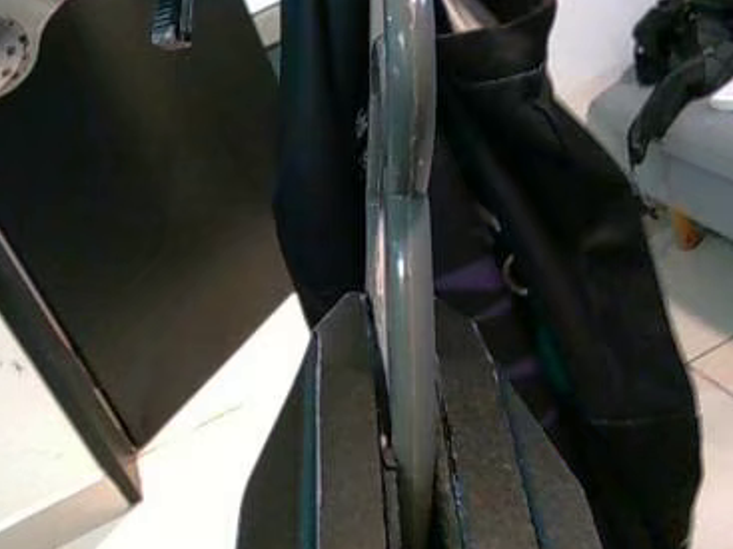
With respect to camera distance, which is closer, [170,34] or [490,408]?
[490,408]

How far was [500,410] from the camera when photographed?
7.5 cm

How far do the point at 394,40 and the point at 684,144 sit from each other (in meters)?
1.15

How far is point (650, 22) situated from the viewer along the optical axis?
3.904 feet

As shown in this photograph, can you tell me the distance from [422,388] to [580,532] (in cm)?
1.8

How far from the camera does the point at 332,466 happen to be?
2.81 inches

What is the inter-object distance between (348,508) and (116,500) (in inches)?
54.20

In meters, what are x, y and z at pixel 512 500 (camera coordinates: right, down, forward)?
(0.012, 0.019, 0.071)

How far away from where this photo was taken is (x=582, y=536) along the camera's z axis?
72 millimetres

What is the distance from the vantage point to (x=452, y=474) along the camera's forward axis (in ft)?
0.23

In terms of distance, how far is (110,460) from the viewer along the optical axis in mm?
1314

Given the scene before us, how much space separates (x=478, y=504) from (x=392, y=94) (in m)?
0.04

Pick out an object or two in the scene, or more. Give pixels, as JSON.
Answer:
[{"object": "garment", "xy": [560, 242]}, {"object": "hanger", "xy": [398, 40]}]

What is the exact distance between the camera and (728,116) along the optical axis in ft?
3.60

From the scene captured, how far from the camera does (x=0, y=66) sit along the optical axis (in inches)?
13.02

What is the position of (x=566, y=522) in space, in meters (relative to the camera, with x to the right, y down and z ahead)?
(0.017, 0.021, 0.072)
